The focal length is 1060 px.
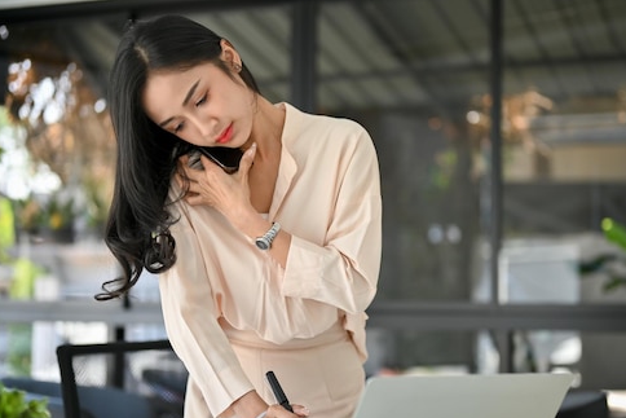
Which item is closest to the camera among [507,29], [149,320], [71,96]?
[149,320]

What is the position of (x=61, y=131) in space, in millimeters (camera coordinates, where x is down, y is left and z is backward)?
(-394, 1279, -5408)

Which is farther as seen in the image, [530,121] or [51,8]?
[530,121]

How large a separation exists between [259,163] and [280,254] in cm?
30

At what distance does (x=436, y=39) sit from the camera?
286 inches

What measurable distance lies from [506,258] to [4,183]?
368 centimetres

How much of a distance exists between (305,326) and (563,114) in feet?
19.5

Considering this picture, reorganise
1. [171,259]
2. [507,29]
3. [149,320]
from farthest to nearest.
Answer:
1. [507,29]
2. [149,320]
3. [171,259]

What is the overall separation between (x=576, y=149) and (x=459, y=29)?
1340 mm

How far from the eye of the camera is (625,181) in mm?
7314

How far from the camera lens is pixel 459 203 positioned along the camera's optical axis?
298 inches

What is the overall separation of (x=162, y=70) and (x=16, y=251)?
362 cm

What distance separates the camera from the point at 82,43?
5.14 metres

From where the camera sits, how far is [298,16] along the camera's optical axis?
445 cm

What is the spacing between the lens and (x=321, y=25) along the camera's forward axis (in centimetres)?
703

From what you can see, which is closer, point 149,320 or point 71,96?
point 149,320

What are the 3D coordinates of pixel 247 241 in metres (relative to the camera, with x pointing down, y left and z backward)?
(0.06, 0.13, -2.04)

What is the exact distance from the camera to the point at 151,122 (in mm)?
2018

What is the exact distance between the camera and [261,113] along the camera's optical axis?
6.96 feet

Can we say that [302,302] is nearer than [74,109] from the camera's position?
Yes

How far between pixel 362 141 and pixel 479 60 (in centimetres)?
561

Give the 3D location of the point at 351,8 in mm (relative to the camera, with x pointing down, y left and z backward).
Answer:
(-1268, -242, -6699)

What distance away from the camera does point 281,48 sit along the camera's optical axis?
503 centimetres
